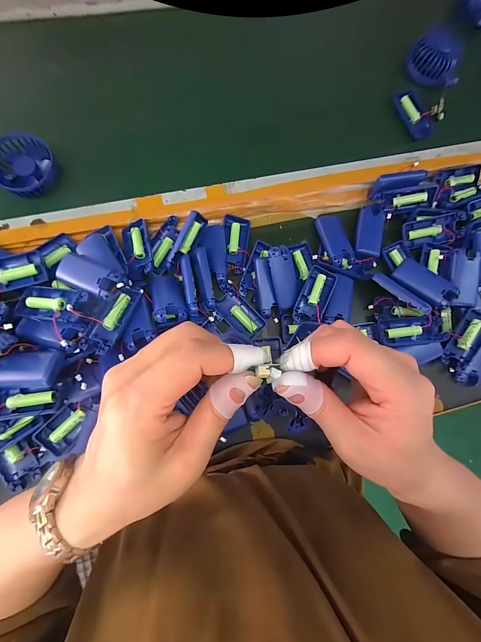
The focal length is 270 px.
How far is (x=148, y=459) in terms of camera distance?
0.416ft

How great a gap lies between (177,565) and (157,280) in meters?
0.330

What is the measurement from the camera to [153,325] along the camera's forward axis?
366 mm

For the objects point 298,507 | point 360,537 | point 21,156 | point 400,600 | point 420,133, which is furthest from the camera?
point 420,133

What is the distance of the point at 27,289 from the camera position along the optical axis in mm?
359

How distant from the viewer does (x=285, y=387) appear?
15.2 centimetres

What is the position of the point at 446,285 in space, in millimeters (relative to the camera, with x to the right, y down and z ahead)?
(317, -54, 414)

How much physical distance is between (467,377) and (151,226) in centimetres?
54.6

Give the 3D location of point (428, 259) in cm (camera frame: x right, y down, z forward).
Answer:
(30.8, -10.0, 44.2)

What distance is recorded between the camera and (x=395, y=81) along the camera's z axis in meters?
0.471

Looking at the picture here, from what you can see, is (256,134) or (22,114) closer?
(256,134)

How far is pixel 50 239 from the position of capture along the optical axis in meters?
0.384

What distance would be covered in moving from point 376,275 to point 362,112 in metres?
0.277

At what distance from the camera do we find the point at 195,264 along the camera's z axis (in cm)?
40.2

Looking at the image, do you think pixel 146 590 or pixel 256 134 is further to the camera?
pixel 256 134

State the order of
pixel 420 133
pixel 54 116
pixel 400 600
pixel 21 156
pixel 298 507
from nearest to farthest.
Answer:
pixel 400 600
pixel 298 507
pixel 21 156
pixel 420 133
pixel 54 116

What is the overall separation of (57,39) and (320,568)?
79.7 cm

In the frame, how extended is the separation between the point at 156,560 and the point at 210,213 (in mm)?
416

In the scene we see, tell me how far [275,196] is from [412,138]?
0.276m

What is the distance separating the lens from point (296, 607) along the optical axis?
16.2 centimetres

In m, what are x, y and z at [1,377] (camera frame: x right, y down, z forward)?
(-0.291, 0.068, 0.328)

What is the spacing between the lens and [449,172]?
47.2 centimetres
